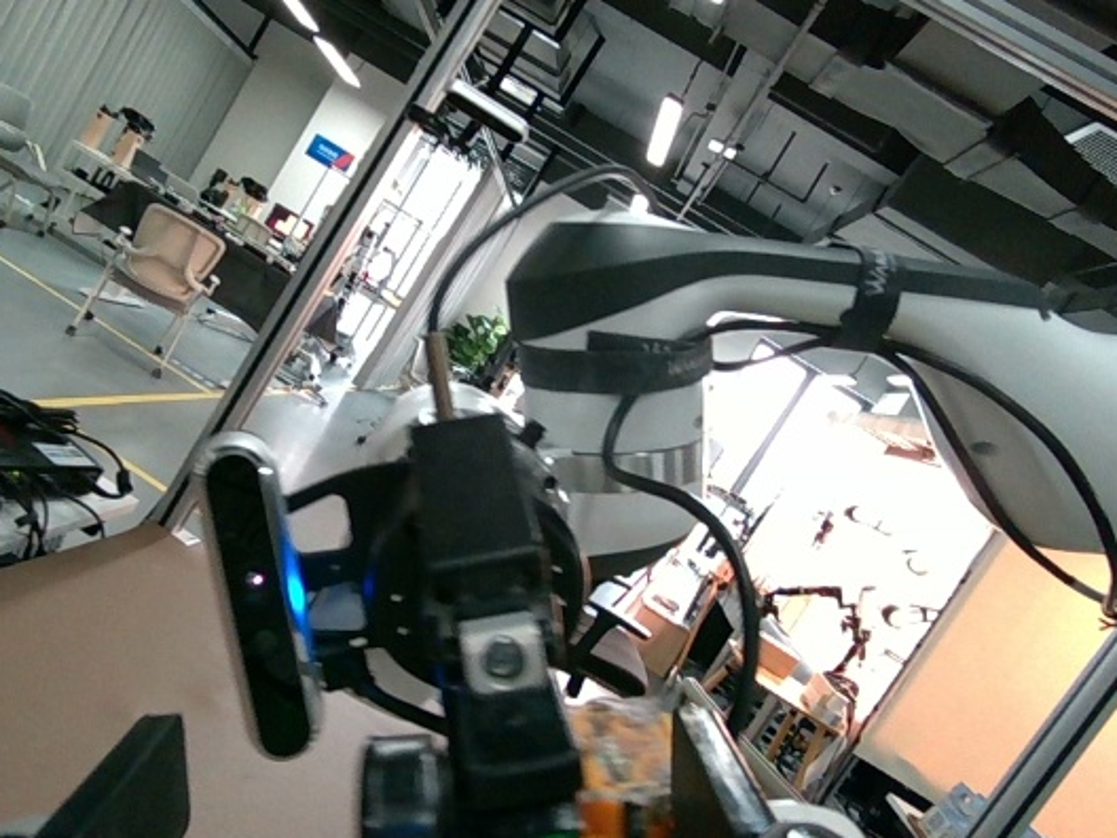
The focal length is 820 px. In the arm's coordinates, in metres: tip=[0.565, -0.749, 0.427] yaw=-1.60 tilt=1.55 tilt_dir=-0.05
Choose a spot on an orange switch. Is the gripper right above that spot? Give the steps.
Orange switch: at (616, 836)
Spot straight below the gripper: below the picture
Gap right in the picture: about 0.052 m
Gap up in the picture: about 0.014 m
Picture right, in the arm's axes = (cos(yaw), sin(yaw)) = (cos(-1.60), sin(-1.60)) = (-0.029, -1.000)
Picture up, in the arm's axes = (-sin(yaw), cos(yaw)) = (1.000, -0.029)
Move = gap right * picture right + gap up * picture up = 0.052 * (-0.029, -1.000) + 0.014 * (1.000, -0.029) = (0.012, -0.052) m
New position = tip + move = (0.565, -0.749) + (0.012, -0.052) = (0.577, -0.801) m
Length of the move = sqrt(0.012^2 + (-0.052)^2) = 0.053 m
Lined up (within 0.02 m)? 0.053 >= 0.02, so no
